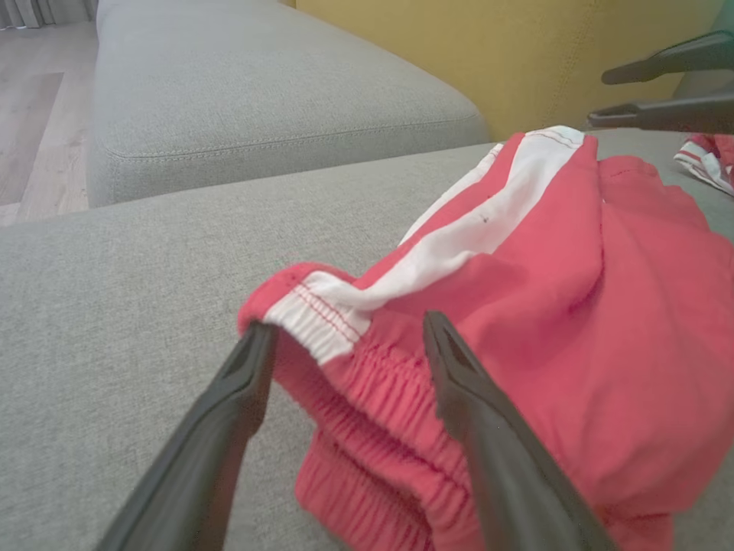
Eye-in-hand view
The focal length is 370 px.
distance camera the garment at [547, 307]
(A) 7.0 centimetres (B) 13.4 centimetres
B
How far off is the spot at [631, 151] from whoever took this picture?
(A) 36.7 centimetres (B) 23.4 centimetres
A
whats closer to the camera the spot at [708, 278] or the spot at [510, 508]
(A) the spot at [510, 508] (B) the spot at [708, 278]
A
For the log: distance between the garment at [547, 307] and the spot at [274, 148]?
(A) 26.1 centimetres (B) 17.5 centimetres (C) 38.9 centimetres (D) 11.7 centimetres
C
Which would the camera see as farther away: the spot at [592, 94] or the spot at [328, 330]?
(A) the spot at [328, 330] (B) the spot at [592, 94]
B
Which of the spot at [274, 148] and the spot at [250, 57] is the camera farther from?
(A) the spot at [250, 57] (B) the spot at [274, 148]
A
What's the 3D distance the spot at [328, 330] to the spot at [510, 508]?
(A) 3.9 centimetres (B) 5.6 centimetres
B
